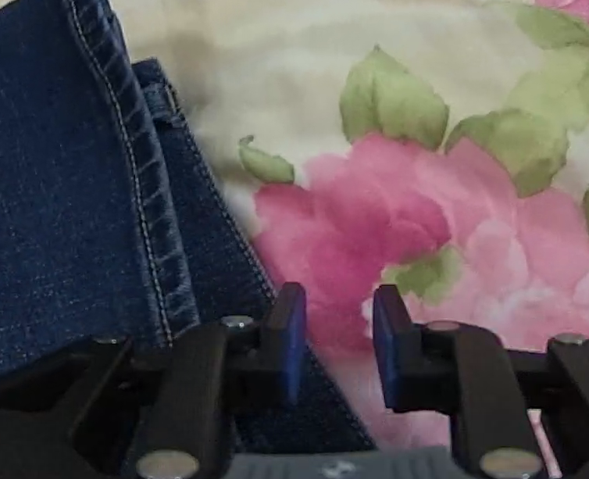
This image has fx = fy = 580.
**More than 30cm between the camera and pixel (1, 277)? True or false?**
false

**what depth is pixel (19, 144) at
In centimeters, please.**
16.7cm

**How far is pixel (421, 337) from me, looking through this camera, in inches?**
3.9in

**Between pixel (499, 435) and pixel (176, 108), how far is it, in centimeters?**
16.3cm

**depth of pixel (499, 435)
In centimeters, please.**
6.4cm

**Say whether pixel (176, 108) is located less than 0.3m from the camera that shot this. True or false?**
true

